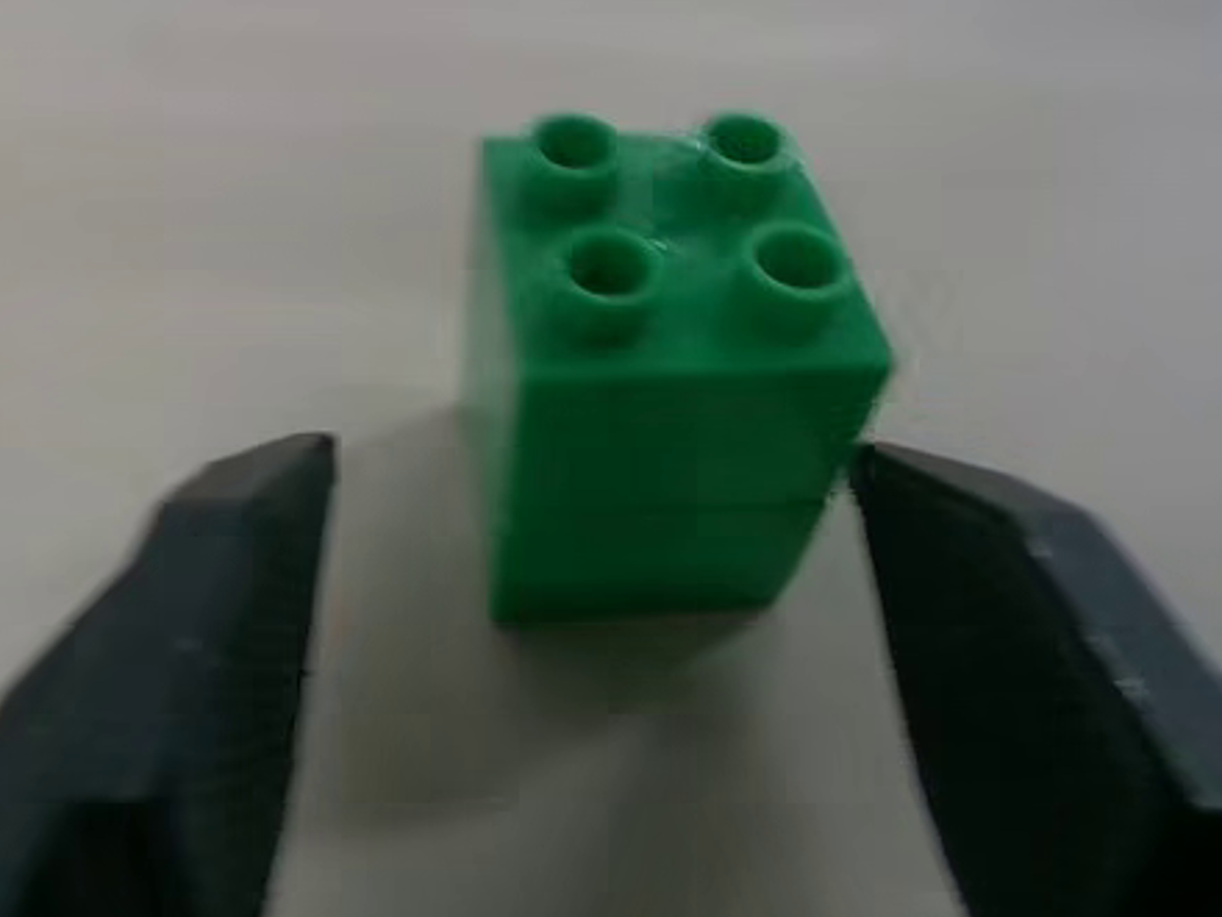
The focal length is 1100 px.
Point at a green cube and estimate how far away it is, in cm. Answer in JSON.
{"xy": [673, 373], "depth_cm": 8.6}
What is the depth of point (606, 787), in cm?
9.9
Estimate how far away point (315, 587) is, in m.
0.096
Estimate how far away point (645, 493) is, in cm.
9.6
